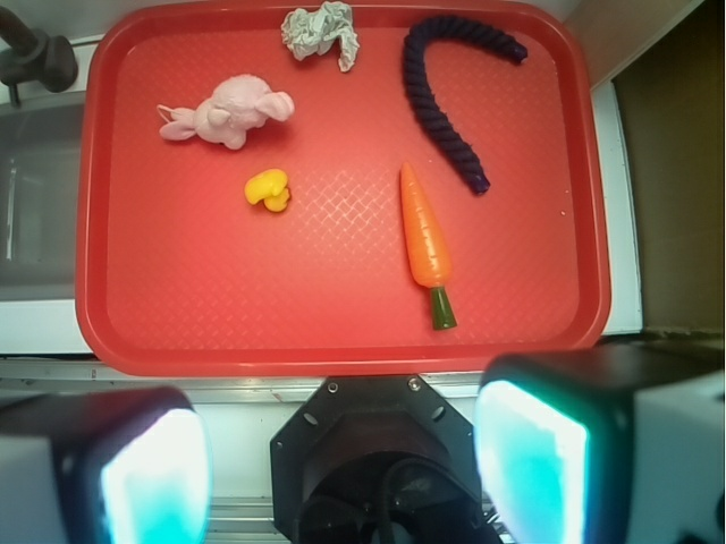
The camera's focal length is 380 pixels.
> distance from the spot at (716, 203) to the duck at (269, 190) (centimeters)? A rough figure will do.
31 centimeters
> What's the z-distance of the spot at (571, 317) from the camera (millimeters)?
288 millimeters
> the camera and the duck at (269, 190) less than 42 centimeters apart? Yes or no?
Yes
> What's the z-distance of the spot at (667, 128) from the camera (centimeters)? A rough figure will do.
27 centimeters
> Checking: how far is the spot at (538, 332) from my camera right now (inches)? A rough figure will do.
11 inches
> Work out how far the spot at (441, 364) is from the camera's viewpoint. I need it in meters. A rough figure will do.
0.27 meters
